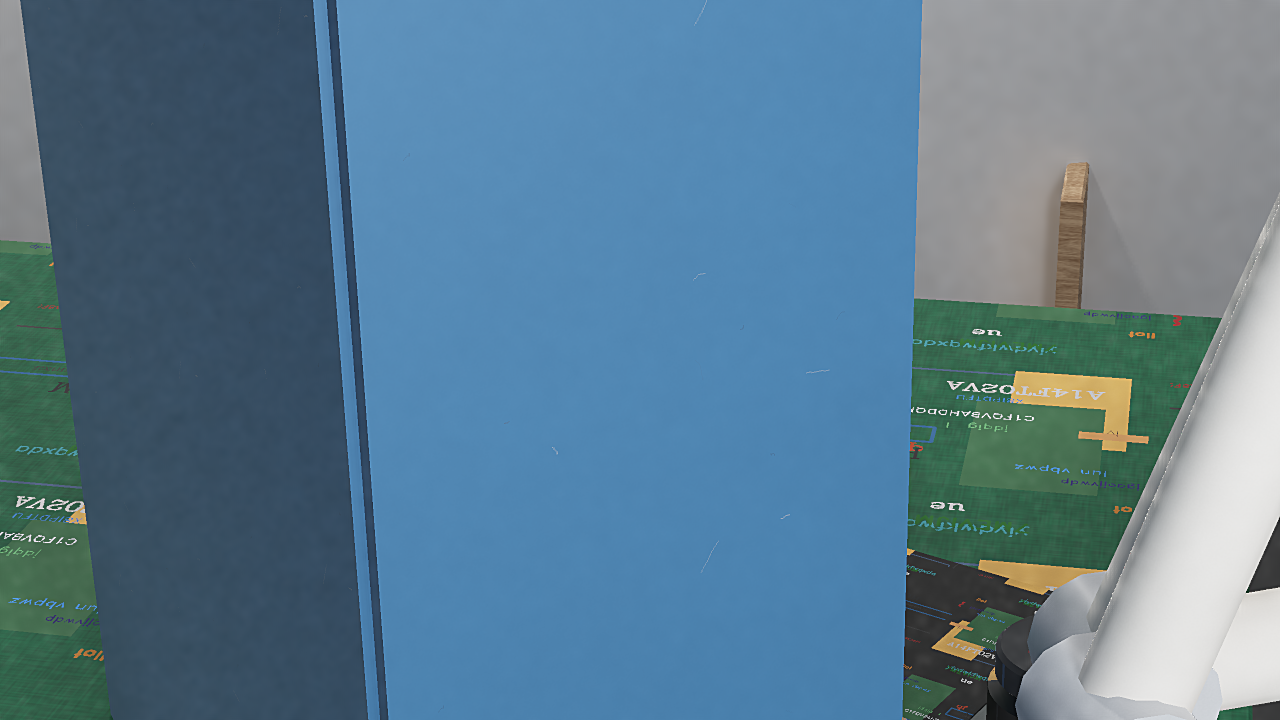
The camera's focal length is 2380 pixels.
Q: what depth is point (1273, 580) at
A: 3025 mm
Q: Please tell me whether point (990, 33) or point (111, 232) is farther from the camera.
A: point (990, 33)
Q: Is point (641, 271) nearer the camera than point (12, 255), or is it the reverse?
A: point (641, 271)
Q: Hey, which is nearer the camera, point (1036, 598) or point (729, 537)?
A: point (729, 537)
